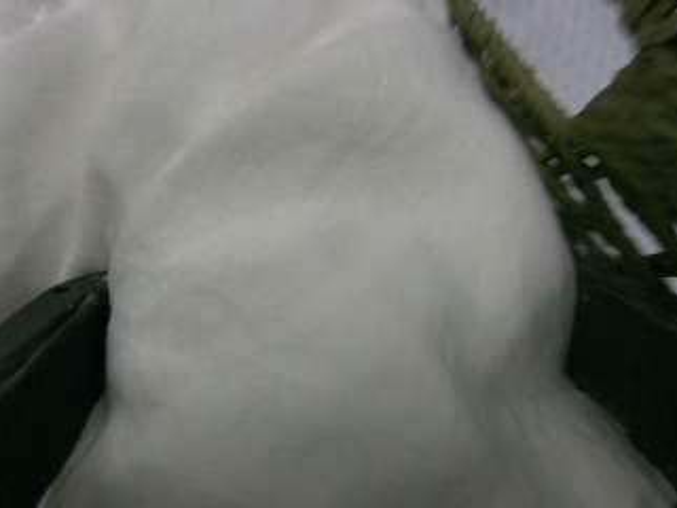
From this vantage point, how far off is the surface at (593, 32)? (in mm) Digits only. 189
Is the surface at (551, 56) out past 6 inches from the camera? yep
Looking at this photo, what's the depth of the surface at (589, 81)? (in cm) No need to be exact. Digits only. 18
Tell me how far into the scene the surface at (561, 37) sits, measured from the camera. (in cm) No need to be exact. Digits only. 19
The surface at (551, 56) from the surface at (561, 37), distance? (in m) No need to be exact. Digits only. 0.01
